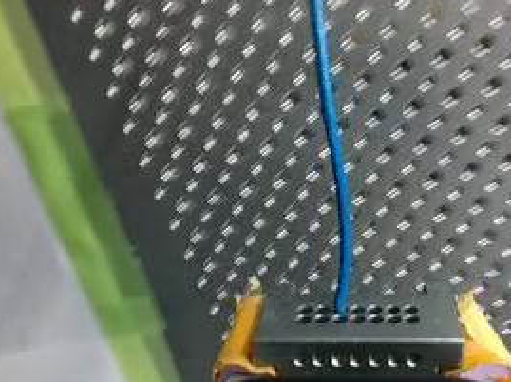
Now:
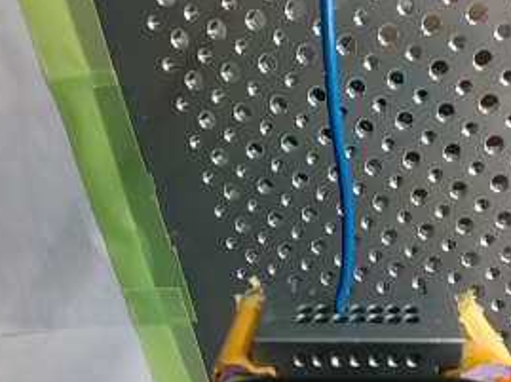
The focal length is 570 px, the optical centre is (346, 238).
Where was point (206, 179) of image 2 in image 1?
[161, 194]
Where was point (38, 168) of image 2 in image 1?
[0, 195]
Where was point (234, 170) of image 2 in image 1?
[187, 183]
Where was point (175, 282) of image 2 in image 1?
[144, 292]
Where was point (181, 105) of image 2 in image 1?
[129, 127]
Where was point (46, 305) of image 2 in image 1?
[19, 326]
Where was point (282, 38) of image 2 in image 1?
[219, 59]
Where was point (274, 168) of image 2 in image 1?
[224, 178]
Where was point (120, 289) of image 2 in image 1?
[89, 305]
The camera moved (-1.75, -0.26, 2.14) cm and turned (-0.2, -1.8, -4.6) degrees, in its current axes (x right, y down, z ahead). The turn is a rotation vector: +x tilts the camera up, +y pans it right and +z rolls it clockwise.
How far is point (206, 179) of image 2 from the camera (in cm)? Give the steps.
Same point in image 1: (161, 194)
Lens distortion: small
Corrected for the turn = (161, 194) rotated by (0.2, 1.8, 4.6) degrees = (185, 179)
Parallax in x = 185 - 206 = -21 px
Pixels from centre = 185 - 346 = -161 px
Depth = (focal length · move right - pixels from centre · move ahead) / parallax = (570 · (-1.75) - (-161) · 2.14) / (-21) = (-997.5 - (-344.54)) / (-21) = -652.96 / (-21) = 31.1 cm
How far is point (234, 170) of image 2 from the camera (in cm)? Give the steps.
Same point in image 1: (187, 183)
Lens distortion: small
Corrected for the turn = (187, 183) rotated by (0.2, 1.8, 4.6) degrees = (211, 170)
Parallax in x = 211 - 234 = -23 px
Pixels from centre = 211 - 346 = -135 px
Depth = (focal length · move right - pixels from centre · move ahead) / parallax = (570 · (-1.75) - (-135) · 2.14) / (-23) = (-997.5 - (-288.9)) / (-23) = -708.6 / (-23) = 30.8 cm
